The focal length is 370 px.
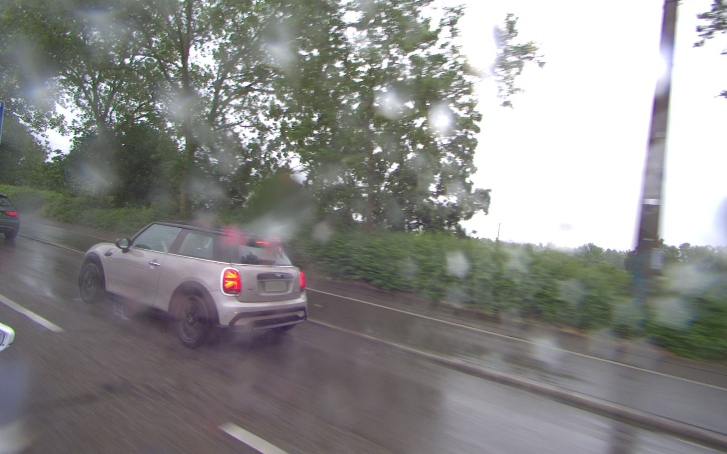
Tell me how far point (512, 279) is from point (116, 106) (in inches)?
982

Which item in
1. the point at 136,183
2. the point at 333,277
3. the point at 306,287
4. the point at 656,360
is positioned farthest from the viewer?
the point at 136,183

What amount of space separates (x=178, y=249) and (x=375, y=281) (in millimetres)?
6125

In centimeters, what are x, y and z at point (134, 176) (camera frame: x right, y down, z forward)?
(-1310, -334, 2121)

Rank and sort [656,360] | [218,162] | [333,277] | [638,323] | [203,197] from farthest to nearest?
[203,197], [218,162], [333,277], [638,323], [656,360]

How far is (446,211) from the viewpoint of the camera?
20834mm

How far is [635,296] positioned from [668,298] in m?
0.55

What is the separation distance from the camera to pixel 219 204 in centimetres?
1599

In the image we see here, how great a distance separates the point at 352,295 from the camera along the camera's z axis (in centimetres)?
923

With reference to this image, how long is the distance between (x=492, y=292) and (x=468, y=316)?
892mm

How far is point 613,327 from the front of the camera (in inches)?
305

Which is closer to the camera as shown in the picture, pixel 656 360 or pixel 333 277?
pixel 656 360

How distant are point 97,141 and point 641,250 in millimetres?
26390

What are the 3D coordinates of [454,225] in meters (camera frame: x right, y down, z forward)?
(4.37, -0.56, 18.21)

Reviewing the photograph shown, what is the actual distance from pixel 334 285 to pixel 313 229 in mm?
3163

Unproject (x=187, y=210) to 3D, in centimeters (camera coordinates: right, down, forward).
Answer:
(-836, -121, 1761)

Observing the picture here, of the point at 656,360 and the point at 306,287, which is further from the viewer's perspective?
the point at 656,360

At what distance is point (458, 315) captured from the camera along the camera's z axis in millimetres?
9406

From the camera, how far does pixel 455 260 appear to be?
9733mm

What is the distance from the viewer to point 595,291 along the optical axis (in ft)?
26.4

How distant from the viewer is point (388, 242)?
441 inches

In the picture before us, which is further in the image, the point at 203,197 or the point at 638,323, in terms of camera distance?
the point at 203,197

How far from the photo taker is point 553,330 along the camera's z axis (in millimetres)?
8093
